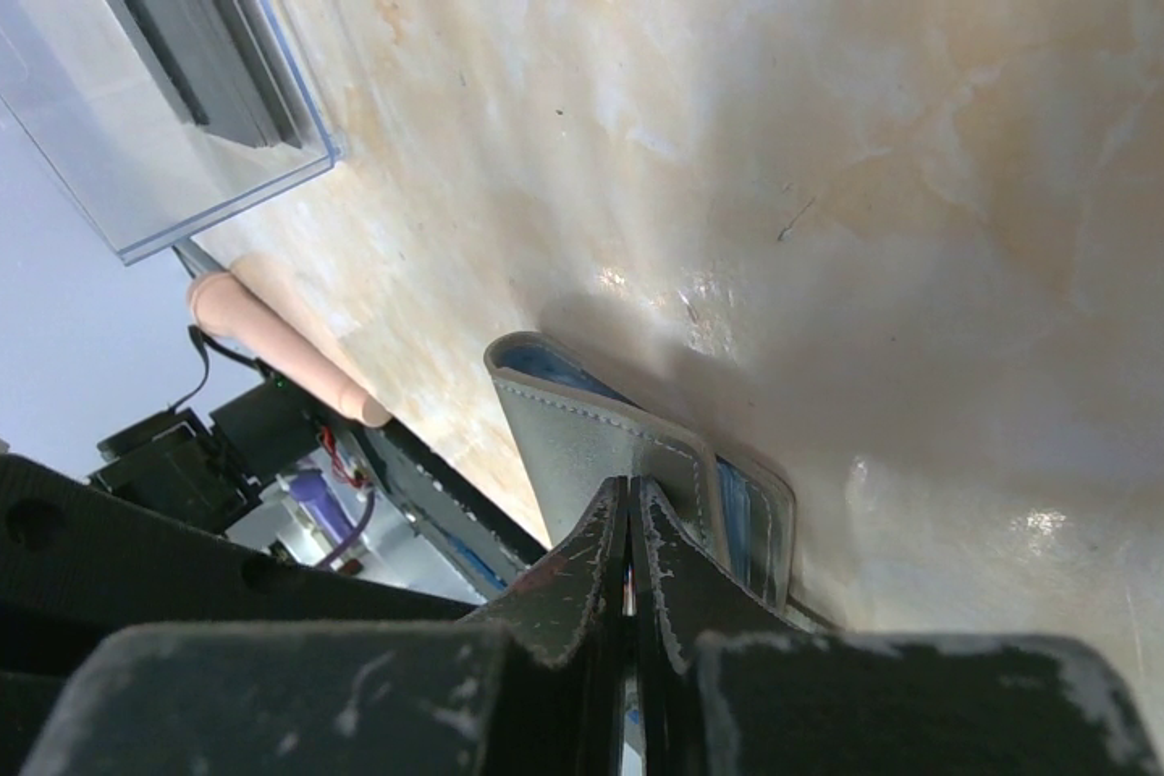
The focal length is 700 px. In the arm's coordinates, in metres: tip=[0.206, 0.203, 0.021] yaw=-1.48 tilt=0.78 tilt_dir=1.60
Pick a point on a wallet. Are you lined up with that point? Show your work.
Wallet: pixel (587, 437)
Going straight down, the gripper lands at: (678, 452)
Gap right in the picture ≈ -0.016 m
Gap up in the picture ≈ 0.003 m
Picture right, in the arm's axes = (cos(yaw), sin(yaw)) = (cos(-1.48), sin(-1.48)) = (0.091, -0.996)
Picture up, in the arm's axes = (-sin(yaw), cos(yaw)) = (0.996, 0.091)
Move = gap right × picture right + gap up × picture up = -0.016 × (0.091, -0.996) + 0.003 × (0.996, 0.091) = (0.002, 0.016) m
Goal = tip + move = (0.206, 0.203) + (0.002, 0.016) = (0.208, 0.219) m
Length of the move = √(0.002² + 0.016²) = 0.016 m
Lined up (within 0.02 m)? 0.016 < 0.02, so yes
